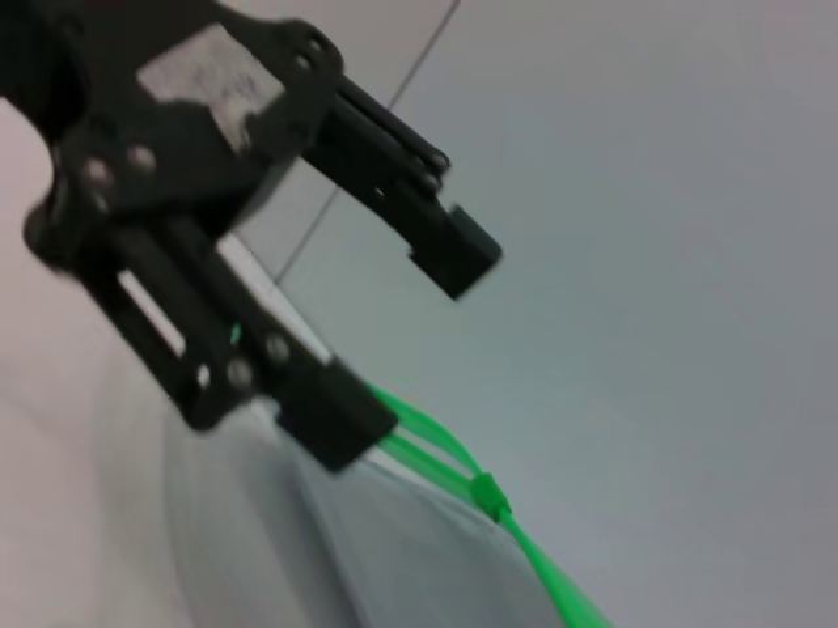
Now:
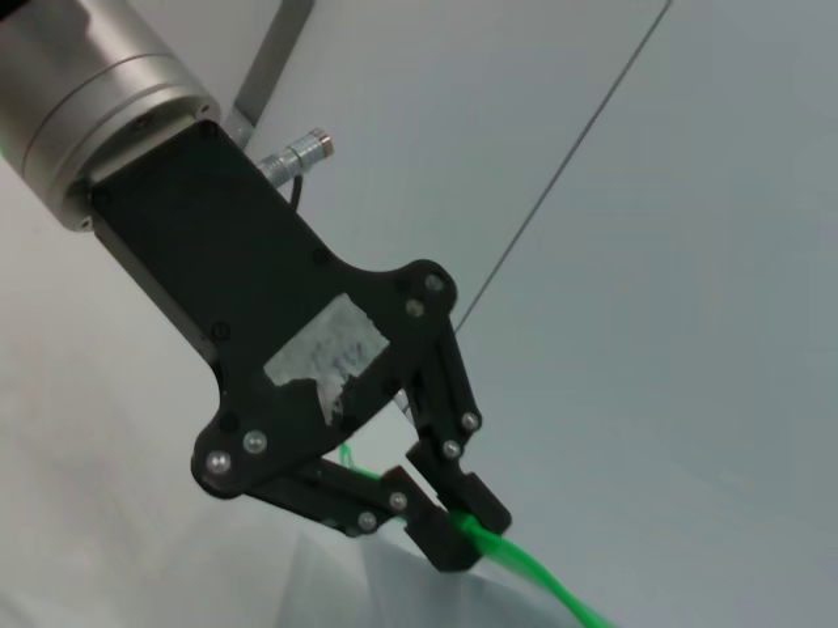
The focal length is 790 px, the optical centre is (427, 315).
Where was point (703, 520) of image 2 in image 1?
[589, 383]
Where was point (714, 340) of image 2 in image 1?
[611, 195]
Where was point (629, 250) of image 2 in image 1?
[527, 98]
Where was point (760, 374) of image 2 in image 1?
[656, 230]
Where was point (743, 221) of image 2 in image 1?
[650, 64]
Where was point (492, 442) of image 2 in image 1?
[373, 312]
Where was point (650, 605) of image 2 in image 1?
[529, 472]
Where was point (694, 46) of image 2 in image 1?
out of view
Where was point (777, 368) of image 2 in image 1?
[674, 222]
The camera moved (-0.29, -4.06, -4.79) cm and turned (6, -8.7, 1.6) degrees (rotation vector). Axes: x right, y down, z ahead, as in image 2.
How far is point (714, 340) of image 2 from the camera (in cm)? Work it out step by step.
In image 1: (611, 195)
Lens distortion: small
Without the rotation = (611, 195) rotated by (-6, 8.7, -1.6) degrees = (738, 268)
Shift in y = 268 - 340 = -72 px
Pixels from centre = 268 - 315 = -47 px
Depth = (focal length * move down - pixels from centre * move ahead) / shift = (790 * (-4.06) - (-47) * (-4.79)) / (-72) = (-3207.4 - 225.13) / (-72) = -3432.53 / (-72) = 47.7 cm
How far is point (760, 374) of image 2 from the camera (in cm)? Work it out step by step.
In image 1: (656, 230)
Lens distortion: small
Without the rotation = (656, 230) rotated by (-6, 8.7, -1.6) degrees = (790, 302)
Shift in y = 302 - 374 = -72 px
Pixels from centre = 302 - 315 = -13 px
Depth = (focal length * move down - pixels from centre * move ahead) / shift = (790 * (-4.06) - (-13) * (-4.79)) / (-72) = (-3207.4 - 62.27) / (-72) = -3269.67 / (-72) = 45.4 cm
